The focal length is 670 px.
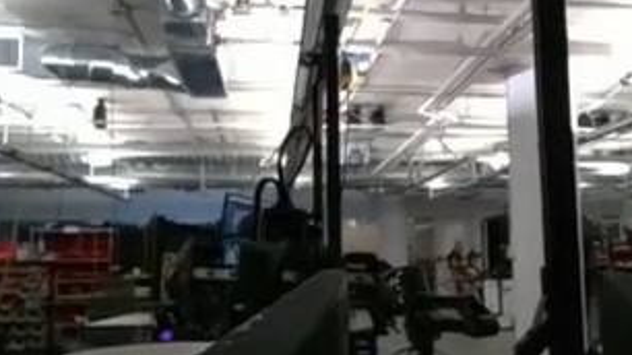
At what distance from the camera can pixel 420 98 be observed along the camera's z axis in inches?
235.94

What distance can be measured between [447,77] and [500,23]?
960 mm

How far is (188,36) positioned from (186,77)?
2.210 feet

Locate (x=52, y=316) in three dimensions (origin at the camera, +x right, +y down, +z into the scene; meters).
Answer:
(-2.226, 1.204, 6.149)

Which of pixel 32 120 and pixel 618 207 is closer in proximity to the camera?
pixel 618 207

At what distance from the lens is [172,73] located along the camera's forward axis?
18.680 feet

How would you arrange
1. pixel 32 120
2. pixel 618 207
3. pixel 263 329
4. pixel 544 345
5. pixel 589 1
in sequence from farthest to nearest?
pixel 32 120 → pixel 618 207 → pixel 589 1 → pixel 544 345 → pixel 263 329

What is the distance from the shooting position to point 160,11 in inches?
200.06

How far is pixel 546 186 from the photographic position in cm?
77.3

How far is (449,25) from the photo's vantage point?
4.97 metres

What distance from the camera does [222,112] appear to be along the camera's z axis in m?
6.12

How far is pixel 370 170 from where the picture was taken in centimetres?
599.1

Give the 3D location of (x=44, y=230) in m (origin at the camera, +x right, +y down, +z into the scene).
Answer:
(-2.326, 0.464, 6.263)

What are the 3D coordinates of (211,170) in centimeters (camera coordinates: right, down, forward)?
(-89.3, -6.1, 615.3)

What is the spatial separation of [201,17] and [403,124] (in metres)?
2.09

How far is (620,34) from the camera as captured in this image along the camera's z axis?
4.87 metres

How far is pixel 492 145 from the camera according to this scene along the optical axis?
5.86 m

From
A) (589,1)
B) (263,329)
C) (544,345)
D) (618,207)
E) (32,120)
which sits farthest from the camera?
(32,120)

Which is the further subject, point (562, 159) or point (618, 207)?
point (618, 207)

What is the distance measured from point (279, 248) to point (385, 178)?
5.32 m

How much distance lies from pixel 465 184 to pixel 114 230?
3.12 m

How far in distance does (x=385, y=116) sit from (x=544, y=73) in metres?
5.21

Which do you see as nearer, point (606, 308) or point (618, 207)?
point (606, 308)
